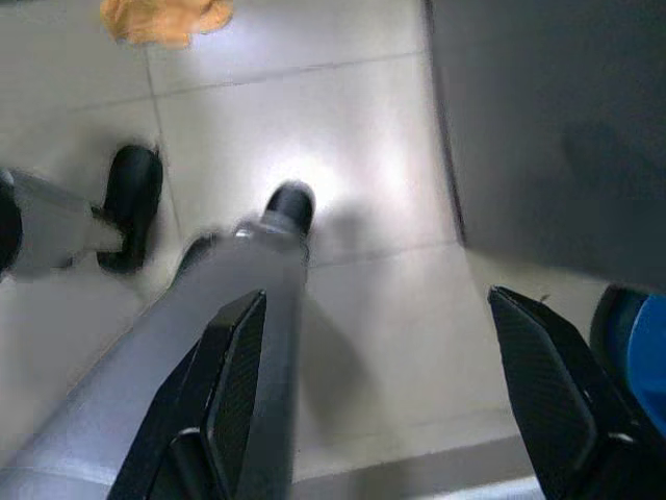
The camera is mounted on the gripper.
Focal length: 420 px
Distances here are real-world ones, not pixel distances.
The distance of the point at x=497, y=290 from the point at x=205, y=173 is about 23 in.
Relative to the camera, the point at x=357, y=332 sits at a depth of 26 in.
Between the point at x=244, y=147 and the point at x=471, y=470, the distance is 24 in.
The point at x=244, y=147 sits 24 in from the camera.
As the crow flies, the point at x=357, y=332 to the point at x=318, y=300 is 3 in.
